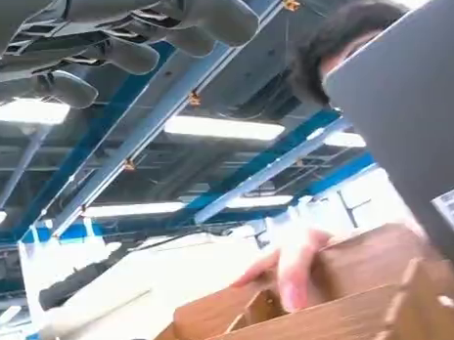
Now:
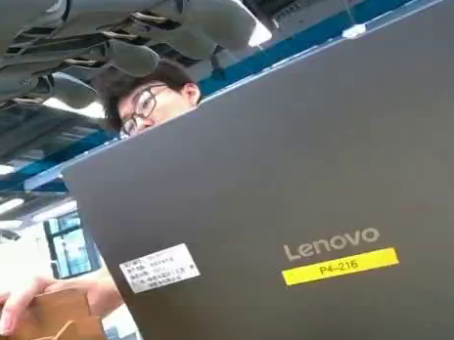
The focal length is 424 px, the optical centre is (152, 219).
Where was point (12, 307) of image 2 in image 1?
[290, 267]
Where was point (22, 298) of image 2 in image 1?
[300, 255]
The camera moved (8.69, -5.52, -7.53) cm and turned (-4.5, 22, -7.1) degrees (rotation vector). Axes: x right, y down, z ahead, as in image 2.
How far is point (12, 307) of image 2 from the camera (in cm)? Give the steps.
Same point in image 1: (290, 267)
Lens distortion: small
Corrected for the turn = (290, 267) rotated by (4.5, -22, 7.1) degrees = (118, 238)
Parallax in x = 118 − 12 = 106 px
Pixels from centre = 118 − 152 = -34 px
Depth = (focal length × move right − pixels from centre × move ahead) ÷ parallax = (424 × 8.69 − (-34) × (-7.53)) ÷ 106 = (3684.56 − 256.02) ÷ 106 = 3428.54 ÷ 106 = 32.3 cm
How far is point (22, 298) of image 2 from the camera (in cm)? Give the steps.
Same point in image 1: (300, 255)
Lens distortion: small
Corrected for the turn = (300, 255) rotated by (4.5, -22, 7.1) degrees = (128, 227)
Parallax in x = 128 − 22 = 106 px
Pixels from centre = 128 − 152 = -24 px
Depth = (focal length × move right − pixels from centre × move ahead) ÷ parallax = (424 × 8.69 − (-24) × (-7.53)) ÷ 106 = (3684.56 − 180.72) ÷ 106 = 3503.84 ÷ 106 = 33.1 cm
